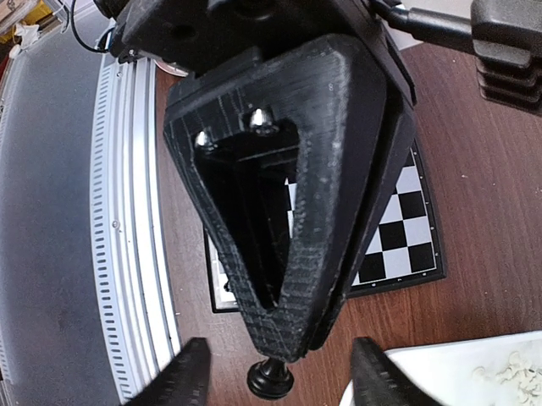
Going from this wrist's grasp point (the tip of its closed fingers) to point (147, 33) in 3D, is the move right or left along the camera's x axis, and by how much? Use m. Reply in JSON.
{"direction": "left", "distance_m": 0.031}

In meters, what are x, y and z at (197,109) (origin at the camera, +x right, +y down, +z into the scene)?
(-0.020, -0.024, 0.072)

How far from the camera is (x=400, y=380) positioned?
0.07 meters

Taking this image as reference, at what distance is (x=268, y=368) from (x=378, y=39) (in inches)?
3.96

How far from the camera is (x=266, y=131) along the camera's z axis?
0.06 m

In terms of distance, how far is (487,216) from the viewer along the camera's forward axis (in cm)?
31.2

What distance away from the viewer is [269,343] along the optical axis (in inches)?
2.92

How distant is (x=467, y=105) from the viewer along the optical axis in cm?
34.7

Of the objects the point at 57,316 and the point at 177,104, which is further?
the point at 57,316

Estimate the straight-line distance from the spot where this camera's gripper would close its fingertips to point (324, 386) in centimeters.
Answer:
27.3

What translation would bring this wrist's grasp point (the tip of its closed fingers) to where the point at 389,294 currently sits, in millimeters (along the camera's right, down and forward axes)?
(133, 57, 219)

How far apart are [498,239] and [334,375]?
0.911 feet

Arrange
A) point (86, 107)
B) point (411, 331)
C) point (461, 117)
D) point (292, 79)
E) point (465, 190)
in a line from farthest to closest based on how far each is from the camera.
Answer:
point (86, 107), point (461, 117), point (465, 190), point (411, 331), point (292, 79)

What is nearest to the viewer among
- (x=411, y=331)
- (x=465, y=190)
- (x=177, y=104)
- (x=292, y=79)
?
(x=292, y=79)

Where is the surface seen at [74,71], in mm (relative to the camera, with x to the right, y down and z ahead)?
(-422, -273, 460)

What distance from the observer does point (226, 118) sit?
0.07m

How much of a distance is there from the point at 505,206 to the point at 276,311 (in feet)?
1.31

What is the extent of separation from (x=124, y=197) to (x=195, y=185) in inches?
14.02

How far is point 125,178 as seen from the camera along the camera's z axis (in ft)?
1.26

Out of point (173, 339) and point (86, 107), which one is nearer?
point (173, 339)

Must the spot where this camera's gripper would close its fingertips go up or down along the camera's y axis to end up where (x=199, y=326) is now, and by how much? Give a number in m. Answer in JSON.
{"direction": "down", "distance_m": 0.103}

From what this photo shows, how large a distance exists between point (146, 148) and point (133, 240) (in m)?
0.14

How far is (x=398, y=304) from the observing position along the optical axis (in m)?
0.31

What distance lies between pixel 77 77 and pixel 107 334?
1.605 feet

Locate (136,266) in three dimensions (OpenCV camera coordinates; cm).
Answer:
(-18.9, 8.9, 35.5)

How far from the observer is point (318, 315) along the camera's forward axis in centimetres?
6.9
